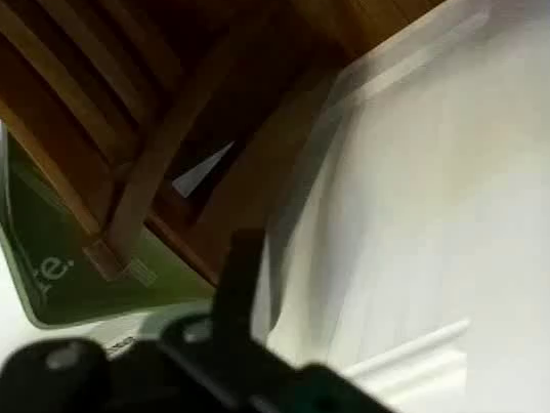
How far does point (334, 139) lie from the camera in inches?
48.79

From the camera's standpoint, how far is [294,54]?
1328 mm

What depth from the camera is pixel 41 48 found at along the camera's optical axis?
1.987ft

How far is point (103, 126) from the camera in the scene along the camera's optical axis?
64.6cm

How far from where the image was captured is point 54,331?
0.659 metres

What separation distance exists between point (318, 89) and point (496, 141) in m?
0.527

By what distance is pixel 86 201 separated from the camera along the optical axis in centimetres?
56.3

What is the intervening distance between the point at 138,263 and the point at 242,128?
0.356 metres

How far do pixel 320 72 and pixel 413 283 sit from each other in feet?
2.358

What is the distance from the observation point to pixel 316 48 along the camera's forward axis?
141.0 cm

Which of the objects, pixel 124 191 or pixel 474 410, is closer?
pixel 474 410

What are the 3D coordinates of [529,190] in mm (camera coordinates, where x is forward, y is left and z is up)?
(694, -240, 15)

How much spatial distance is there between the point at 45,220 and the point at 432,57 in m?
0.726

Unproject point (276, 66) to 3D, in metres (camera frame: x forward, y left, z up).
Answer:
(1.245, -0.003, 0.234)

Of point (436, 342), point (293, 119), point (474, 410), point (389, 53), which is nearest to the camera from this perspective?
point (474, 410)

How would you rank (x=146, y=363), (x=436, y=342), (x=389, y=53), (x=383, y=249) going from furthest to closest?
(x=389, y=53)
(x=383, y=249)
(x=436, y=342)
(x=146, y=363)

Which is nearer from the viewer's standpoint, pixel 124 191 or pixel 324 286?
pixel 124 191

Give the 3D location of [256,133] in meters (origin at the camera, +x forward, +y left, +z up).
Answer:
(1.073, 0.025, 0.104)

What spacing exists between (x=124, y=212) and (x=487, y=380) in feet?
0.995

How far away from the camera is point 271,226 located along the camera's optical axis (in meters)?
1.103

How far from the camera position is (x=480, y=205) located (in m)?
0.735

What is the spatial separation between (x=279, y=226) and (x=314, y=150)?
8.38 inches

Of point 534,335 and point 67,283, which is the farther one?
point 67,283
